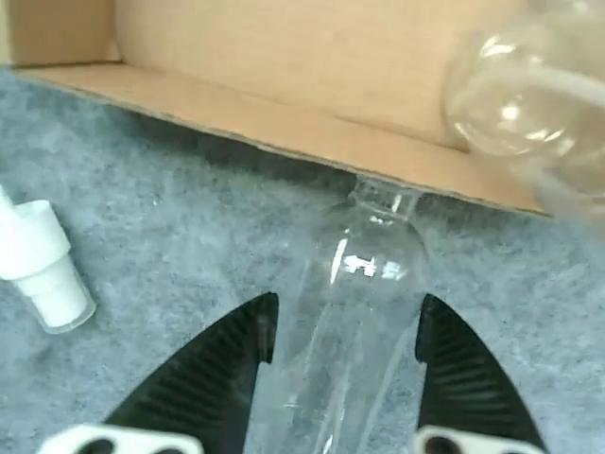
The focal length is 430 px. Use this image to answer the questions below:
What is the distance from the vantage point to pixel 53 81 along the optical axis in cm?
8.8

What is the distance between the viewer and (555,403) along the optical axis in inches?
6.82

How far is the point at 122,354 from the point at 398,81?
142 millimetres

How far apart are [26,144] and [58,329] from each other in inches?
2.81

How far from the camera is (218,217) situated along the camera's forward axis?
0.469 ft

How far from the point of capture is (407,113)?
127 mm

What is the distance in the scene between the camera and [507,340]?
0.529ft

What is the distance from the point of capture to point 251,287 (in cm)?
15.4

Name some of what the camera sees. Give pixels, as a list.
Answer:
- uncapped bottle (369, 256)

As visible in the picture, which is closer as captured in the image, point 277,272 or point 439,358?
point 439,358

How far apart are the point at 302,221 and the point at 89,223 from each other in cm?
7.2

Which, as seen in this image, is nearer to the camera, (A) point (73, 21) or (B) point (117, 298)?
(A) point (73, 21)

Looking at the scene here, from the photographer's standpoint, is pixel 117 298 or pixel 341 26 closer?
pixel 341 26

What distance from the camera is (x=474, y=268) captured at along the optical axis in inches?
5.86

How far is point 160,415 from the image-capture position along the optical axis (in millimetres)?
80

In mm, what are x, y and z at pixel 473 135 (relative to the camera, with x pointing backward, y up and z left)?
(-127, 27, -48)

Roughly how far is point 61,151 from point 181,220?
4.2 centimetres

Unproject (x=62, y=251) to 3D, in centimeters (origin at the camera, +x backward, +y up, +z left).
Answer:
(-13.9, -0.8, 8.2)
